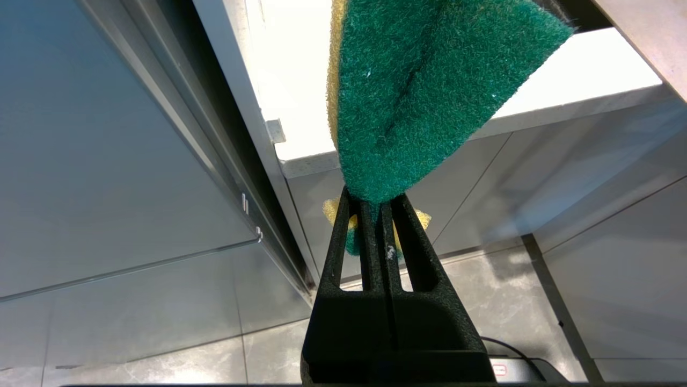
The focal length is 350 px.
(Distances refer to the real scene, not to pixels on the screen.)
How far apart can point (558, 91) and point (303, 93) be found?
0.299 m

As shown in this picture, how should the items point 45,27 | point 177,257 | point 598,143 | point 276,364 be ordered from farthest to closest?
point 276,364
point 598,143
point 177,257
point 45,27

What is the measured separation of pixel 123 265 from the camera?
39.1 cm

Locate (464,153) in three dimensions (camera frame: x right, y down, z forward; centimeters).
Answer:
(17.4, -6.4, 50.7)

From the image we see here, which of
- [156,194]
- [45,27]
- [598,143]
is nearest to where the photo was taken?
[45,27]

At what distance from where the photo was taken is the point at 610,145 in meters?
0.598

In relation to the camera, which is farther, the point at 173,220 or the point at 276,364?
the point at 276,364

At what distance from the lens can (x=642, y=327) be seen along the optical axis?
0.789 metres

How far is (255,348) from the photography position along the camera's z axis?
1.043m

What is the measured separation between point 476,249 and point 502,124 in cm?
80.3

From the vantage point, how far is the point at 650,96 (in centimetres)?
44.0

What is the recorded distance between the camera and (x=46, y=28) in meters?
0.148

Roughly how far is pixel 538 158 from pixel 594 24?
8.08 inches

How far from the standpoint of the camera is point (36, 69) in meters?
0.164

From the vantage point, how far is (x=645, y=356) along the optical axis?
0.801 m

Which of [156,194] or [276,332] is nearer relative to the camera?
[156,194]

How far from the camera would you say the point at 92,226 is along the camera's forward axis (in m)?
0.302

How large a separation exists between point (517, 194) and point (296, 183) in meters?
0.511

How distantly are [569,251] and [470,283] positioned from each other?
294mm

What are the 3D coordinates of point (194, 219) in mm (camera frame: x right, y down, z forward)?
(-141, 20, 330)

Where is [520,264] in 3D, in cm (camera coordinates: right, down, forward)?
(57.7, 21.7, 113.8)

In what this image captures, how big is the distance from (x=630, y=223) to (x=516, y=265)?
16.91 inches

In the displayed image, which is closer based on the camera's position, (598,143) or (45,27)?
(45,27)
